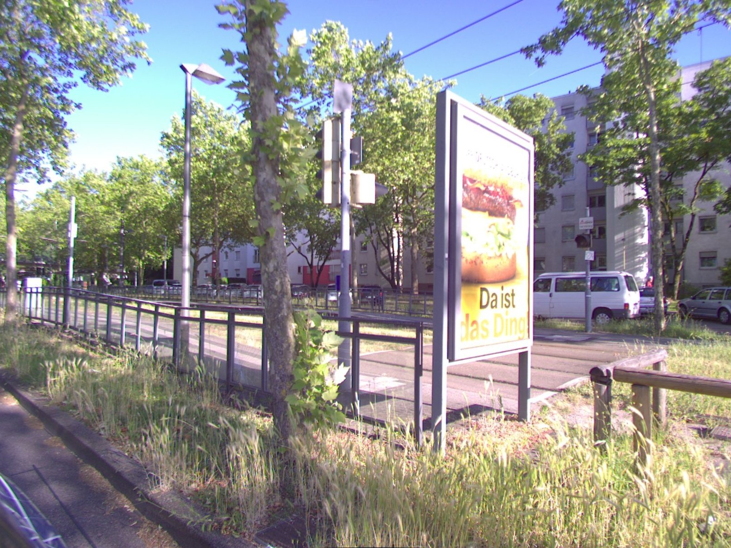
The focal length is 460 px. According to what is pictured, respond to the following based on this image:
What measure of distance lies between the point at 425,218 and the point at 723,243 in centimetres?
2313

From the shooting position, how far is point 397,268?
48817mm

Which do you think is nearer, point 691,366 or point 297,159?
point 297,159

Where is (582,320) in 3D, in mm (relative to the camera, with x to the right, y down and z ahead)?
(6640, 1375, 13810)

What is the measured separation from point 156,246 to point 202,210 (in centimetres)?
2284

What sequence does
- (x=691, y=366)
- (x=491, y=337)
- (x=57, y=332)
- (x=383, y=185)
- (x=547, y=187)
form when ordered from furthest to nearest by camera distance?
(x=547, y=187), (x=491, y=337), (x=57, y=332), (x=691, y=366), (x=383, y=185)

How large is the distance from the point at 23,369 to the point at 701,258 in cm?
4284

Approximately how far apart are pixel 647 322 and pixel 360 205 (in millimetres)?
13276

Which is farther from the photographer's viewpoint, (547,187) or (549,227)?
(549,227)

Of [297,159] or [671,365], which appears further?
[671,365]

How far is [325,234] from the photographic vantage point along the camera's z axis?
40.6 meters

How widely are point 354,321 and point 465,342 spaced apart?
8.00 metres

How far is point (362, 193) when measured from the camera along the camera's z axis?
19.1ft

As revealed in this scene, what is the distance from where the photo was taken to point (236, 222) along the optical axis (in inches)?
1475

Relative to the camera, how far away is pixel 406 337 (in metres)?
11.8

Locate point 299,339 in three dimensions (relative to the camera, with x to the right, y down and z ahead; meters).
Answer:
(-1.62, 1.58, 11.30)

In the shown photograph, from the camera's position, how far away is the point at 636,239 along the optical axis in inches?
1360

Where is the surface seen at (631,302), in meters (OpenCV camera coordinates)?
(8.91, 0.92, 15.06)

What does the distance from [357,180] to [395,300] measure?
12.1 metres

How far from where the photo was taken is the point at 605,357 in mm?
8682

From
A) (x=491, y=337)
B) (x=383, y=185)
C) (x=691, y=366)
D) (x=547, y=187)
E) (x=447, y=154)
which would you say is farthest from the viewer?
(x=547, y=187)

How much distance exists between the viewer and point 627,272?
15.4 metres

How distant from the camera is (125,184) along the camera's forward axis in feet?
121
